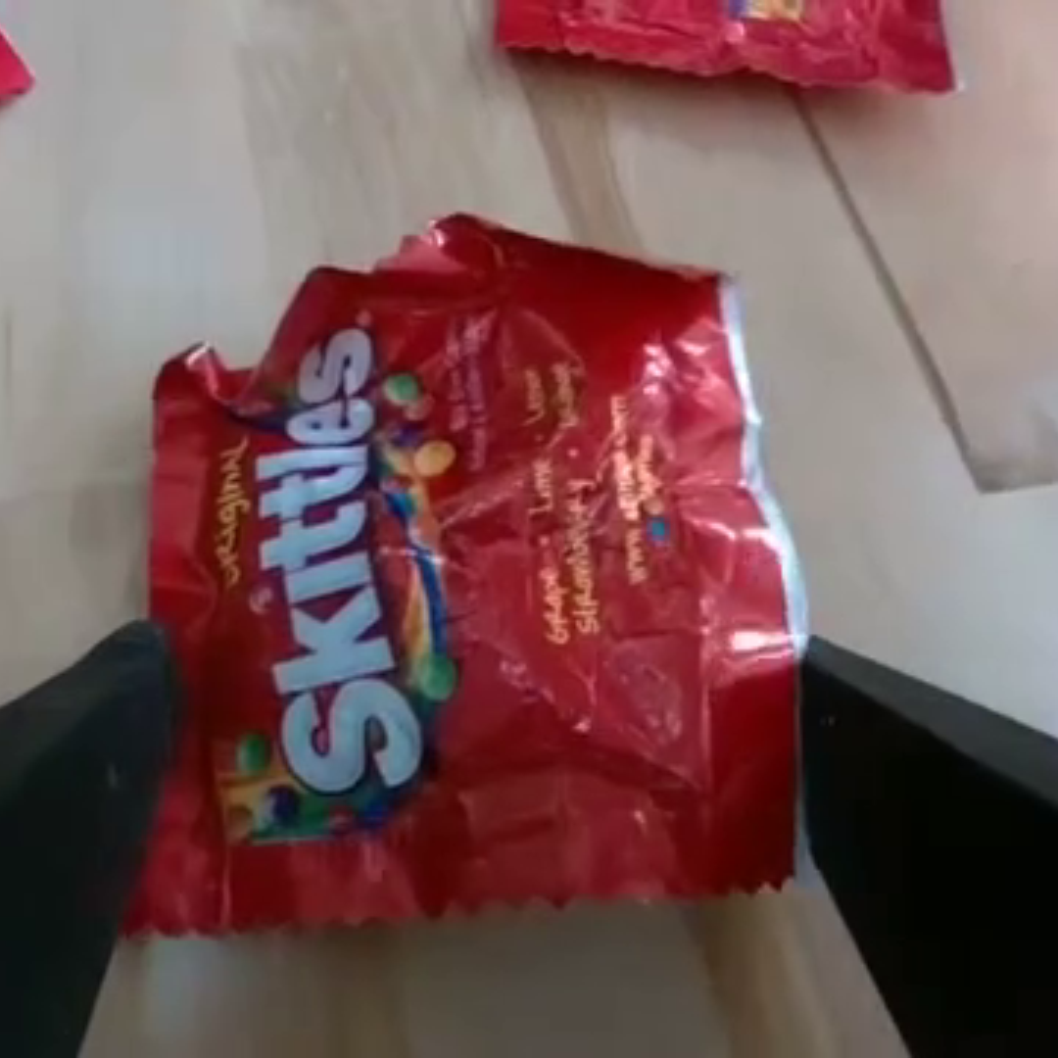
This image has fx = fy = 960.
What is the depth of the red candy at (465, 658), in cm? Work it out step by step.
True size ≈ 6.3 cm
Edge pixels: (465, 216), (465, 912)
Apparent size = 912 − 216 = 696 px
Distance = focal length × true size / apparent size = 960 × 6.3 / 696 = 8.7 cm
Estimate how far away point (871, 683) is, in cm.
8.5
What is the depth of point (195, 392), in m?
0.094
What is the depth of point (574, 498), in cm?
8.4
